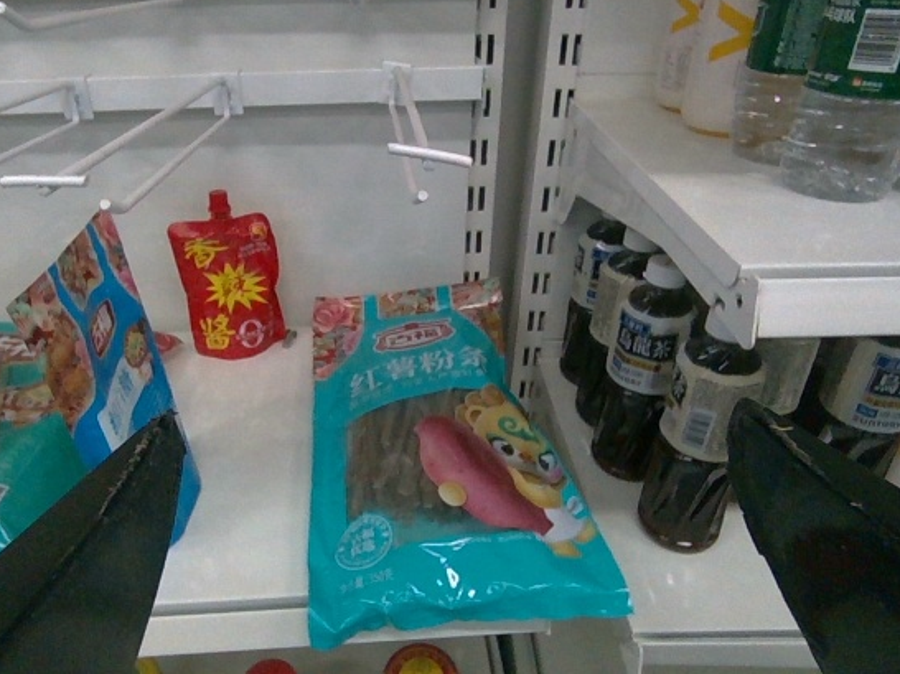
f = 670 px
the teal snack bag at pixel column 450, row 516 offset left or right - 34 millimeters right
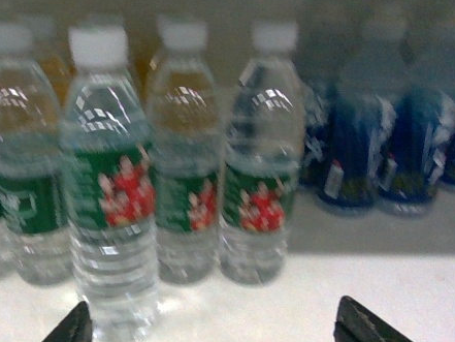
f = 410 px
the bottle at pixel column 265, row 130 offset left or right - 60 millimeters right
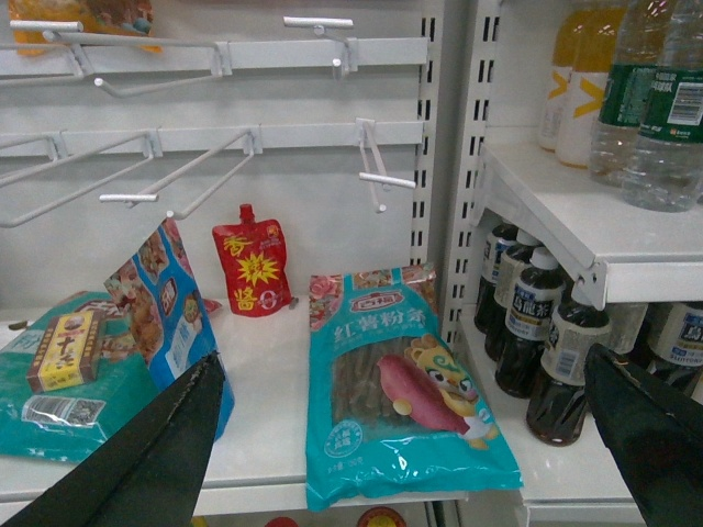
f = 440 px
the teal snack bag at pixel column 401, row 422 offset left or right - 34 millimeters right
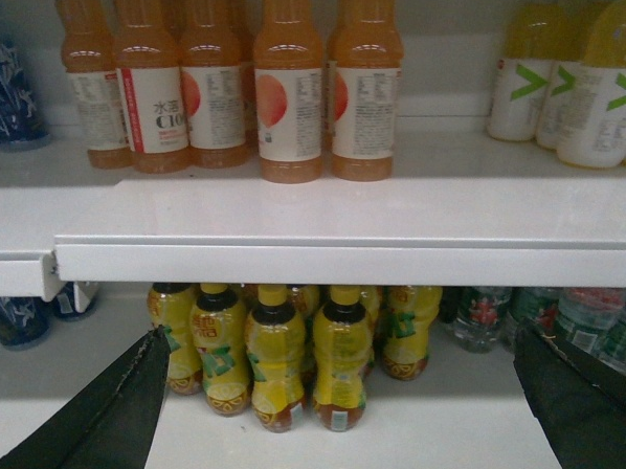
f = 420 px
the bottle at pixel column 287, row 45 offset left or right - 16 millimeters left
